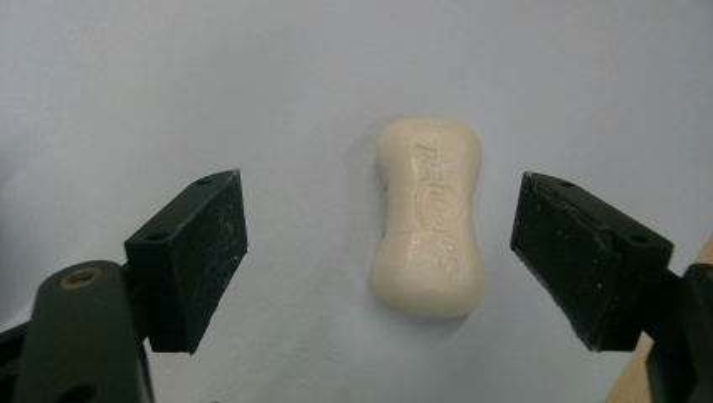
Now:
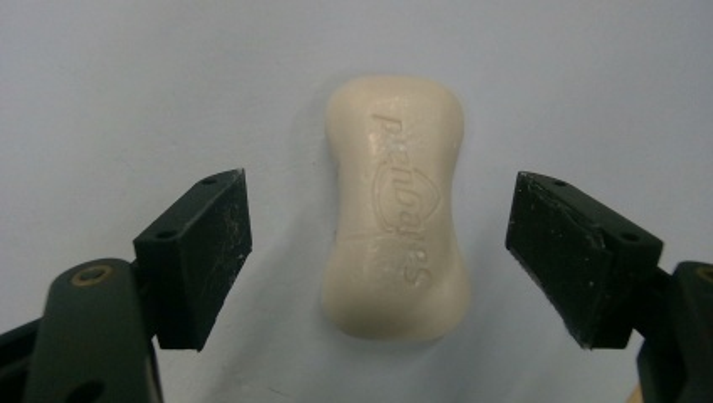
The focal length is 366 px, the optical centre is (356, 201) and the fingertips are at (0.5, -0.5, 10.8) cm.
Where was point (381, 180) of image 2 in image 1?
[421, 192]
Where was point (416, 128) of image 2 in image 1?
[447, 155]
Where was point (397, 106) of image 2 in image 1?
[434, 139]
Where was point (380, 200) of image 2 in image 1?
[421, 206]
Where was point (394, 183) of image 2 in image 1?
[431, 195]
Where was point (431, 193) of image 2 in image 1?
[458, 203]
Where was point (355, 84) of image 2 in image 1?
[401, 123]
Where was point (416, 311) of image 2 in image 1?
[447, 290]
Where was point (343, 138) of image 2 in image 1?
[393, 161]
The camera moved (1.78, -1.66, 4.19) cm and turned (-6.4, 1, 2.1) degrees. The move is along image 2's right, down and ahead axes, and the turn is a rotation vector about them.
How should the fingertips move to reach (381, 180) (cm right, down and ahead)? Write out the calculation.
In image 1: (421, 192)
Lens distortion: small
Corrected for the turn = (421, 192) rotated by (6.4, -1, -2.1) degrees = (414, 149)
Parallax in x = 414 − 381 = 33 px
Pixels from centre = 414 − 356 = 58 px
Depth = (focal length × move right − pixels from centre × move ahead) / parallax = (366 × 1.78 − 58 × 4.19) / 33 = (651.48 − 243.02) / 33 = 408.46 / 33 = 12.4 cm
Right of the camera = (x − centre x) × depth / focal length = (381 − 356) × 12.4 / 366 = 0.8 cm
Down from the camera = (y − centre y) × depth / focal length = (180 − 201) × 12.4 / 366 = -0.7 cm
From the fingertips = (right, down, depth) − fingertips = (0.8, -0.7, 12.4) − (0.5, -0.5, 10.8) = (0.3, -0.2, 1.6) cm
Between the fingers? no
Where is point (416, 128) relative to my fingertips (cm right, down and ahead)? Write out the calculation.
In image 1: (447, 155)
Lens distortion: small
Corrected for the turn = (447, 155) rotated by (6.4, -1, -2.1) degrees = (440, 110)
Parallax in x = 440 − 416 = 24 px
Pixels from centre = 440 − 356 = 84 px
Depth = (focal length × move right − pixels from centre × move ahead) / parallax = (366 × 1.78 − 84 × 4.19) / 24 = (651.48 − 351.96) / 24 = 299.52 / 24 = 12.5 cm
Right of the camera = (x − centre x) × depth / focal length = (416 − 356) × 12.5 / 366 = 2.0 cm
Down from the camera = (y − centre y) × depth / focal length = (128 − 201) × 12.5 / 366 = -2.5 cm
From the fingertips = (right, down, depth) − fingertips = (2.0, -2.5, 12.5) − (0.5, -0.5, 10.8) = (1.5, -2.0, 1.7) cm
Between the fingers? no
